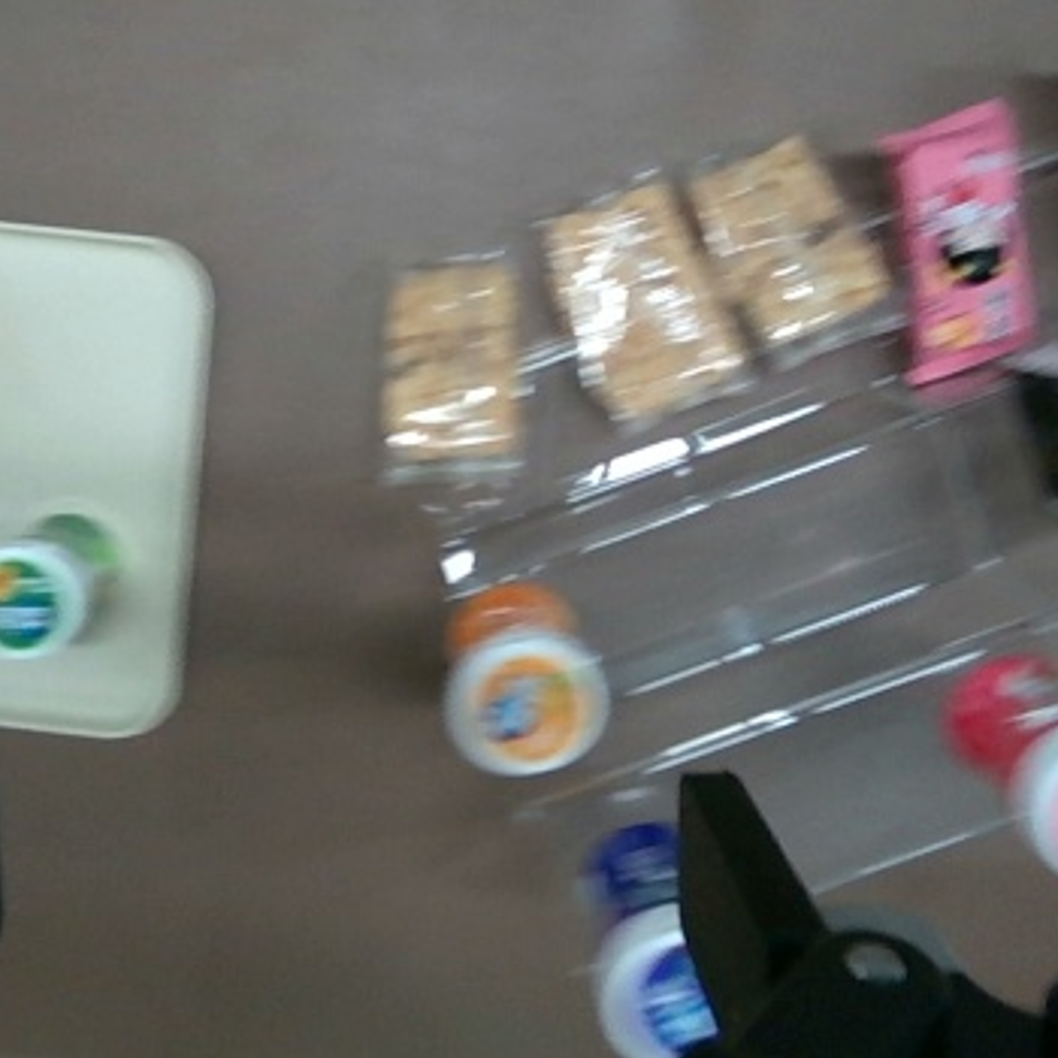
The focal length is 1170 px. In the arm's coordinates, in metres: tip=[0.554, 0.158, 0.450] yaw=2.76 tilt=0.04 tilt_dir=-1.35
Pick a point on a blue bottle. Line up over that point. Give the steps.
Blue bottle: pixel (657, 962)
Spot straight below the gripper: (427, 419)
Offset right in the picture ≈ 0.081 m
Offset up in the picture ≈ -0.166 m
Picture right, in the arm's axes = (cos(yaw), sin(yaw)) = (cos(2.76), sin(2.76)) = (-0.928, 0.372)
Picture up, in the arm's axes = (-sin(yaw), cos(yaw)) = (-0.372, -0.928)
Move = offset right × picture right + offset up × picture up = 0.081 × (-0.928, 0.372) + (-0.166) × (-0.372, -0.928) = (-0.013, 0.184) m
New position = tip + move = (0.554, 0.158) + (-0.013, 0.184) = (0.541, 0.342) m
Length of the move = √((-0.013)² + 0.184²) = 0.184 m
Lined up before the move (within 0.02 m)? 0.184 ≥ 0.02, so no
